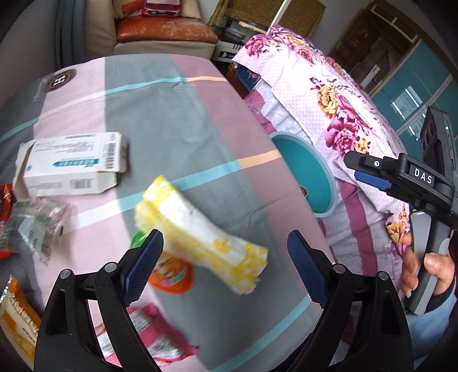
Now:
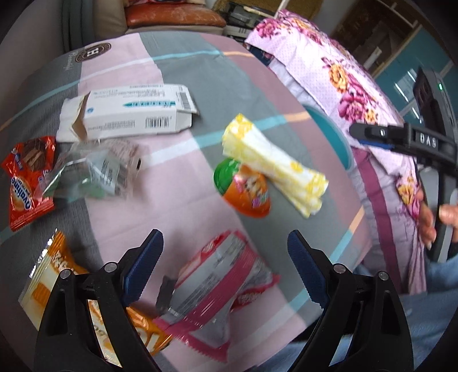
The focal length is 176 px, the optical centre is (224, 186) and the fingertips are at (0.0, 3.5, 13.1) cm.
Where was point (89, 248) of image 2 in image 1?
[36, 292]
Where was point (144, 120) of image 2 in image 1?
[69, 182]
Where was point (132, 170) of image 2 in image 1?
[56, 236]
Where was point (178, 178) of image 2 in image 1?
[99, 245]
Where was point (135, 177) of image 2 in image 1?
[59, 242]
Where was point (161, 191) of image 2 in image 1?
[83, 255]
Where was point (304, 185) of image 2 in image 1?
[231, 267]
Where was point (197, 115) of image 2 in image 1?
[124, 171]
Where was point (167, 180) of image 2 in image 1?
[89, 246]
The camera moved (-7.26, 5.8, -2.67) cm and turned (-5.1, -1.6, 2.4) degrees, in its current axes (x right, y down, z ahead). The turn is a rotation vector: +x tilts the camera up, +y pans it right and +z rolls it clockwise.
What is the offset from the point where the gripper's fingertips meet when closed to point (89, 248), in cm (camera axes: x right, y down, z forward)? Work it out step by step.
In image 1: (36, 292)
Lens distortion: too large to triangulate
Estimated depth ≈ 11.2 cm
Right of the camera ≈ -11.6 cm
Down from the camera ≈ 5.3 cm
From the fingertips = (right, down, depth) − fingertips = (-11.6, 5.3, 11.2) − (0.0, 3.5, 13.1) = (-11.6, 1.8, -1.9) cm
If I closed now, would that point be between the fingertips? no
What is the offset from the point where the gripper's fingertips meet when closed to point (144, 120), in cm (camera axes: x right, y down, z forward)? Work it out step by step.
In image 1: (69, 182)
Lens distortion: too large to triangulate
Estimated depth ≈ 15.8 cm
Right of the camera ≈ -8.2 cm
Down from the camera ≈ -6.7 cm
From the fingertips = (right, down, depth) − fingertips = (-8.2, -6.7, 15.8) − (0.0, 3.5, 13.1) = (-8.2, -10.2, 2.7) cm
If I closed now, would that point be between the fingertips? no
